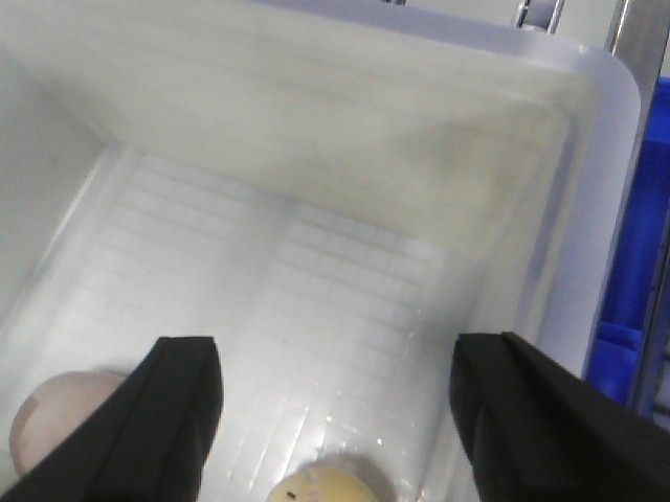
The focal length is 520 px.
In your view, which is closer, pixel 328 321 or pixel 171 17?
pixel 171 17

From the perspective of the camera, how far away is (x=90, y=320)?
0.43m

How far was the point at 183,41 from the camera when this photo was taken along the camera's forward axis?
0.968 feet

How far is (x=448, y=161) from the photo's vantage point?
299 mm

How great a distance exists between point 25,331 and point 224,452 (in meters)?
0.20

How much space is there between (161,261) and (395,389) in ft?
0.73

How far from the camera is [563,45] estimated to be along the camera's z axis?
215 millimetres

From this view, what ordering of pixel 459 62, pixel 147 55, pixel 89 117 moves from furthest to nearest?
pixel 89 117 → pixel 147 55 → pixel 459 62

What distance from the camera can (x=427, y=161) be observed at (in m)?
0.31

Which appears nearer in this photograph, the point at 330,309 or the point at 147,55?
the point at 147,55

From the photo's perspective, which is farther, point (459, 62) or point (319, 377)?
point (319, 377)

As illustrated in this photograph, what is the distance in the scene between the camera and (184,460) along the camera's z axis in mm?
86

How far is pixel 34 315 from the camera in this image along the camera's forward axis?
436 millimetres

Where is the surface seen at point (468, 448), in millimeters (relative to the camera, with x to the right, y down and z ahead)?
(27, 43, 105)

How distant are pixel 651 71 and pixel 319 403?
31.8 cm

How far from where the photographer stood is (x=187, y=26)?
0.921 ft

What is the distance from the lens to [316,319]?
40.9cm

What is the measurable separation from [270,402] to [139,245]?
0.595 feet

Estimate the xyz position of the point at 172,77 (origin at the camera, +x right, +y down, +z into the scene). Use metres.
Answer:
(-0.105, -0.103, 0.337)

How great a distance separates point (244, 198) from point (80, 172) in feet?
0.49

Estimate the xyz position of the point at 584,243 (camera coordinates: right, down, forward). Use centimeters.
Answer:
(9.0, 0.3, 18.6)

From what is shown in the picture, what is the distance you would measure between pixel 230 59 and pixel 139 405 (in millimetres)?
241

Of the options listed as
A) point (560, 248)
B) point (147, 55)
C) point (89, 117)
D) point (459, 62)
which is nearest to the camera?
point (560, 248)
